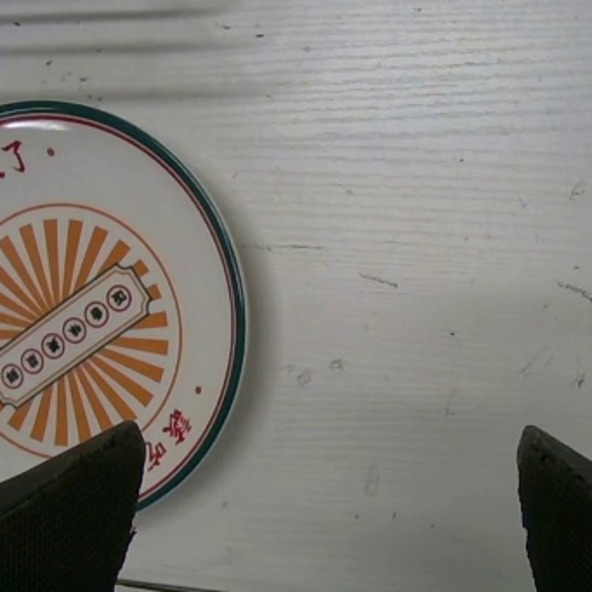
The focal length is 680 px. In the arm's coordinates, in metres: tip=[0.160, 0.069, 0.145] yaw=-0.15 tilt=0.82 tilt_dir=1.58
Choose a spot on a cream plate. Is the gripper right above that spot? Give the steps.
Cream plate: pixel (52, 289)
Spot straight below the gripper: (397, 378)
Error right in the picture ≈ -0.151 m
Error up in the picture ≈ 0.037 m
Picture right, in the arm's axes = (cos(yaw), sin(yaw)) = (cos(-0.15), sin(-0.15)) = (0.989, -0.149)
Picture up, in the arm's axes = (-sin(yaw), cos(yaw)) = (0.149, 0.989)
Move = error right × picture right + error up × picture up = -0.151 × (0.989, -0.149) + 0.037 × (0.149, 0.989) = (-0.144, 0.059) m
Goal = tip + move = (0.160, 0.069) + (-0.144, 0.059) = (0.016, 0.128) m
Length of the move = √((-0.144)² + 0.059²) = 0.156 m
Lined up (within 0.02 m)? 0.156 ≥ 0.02, so no
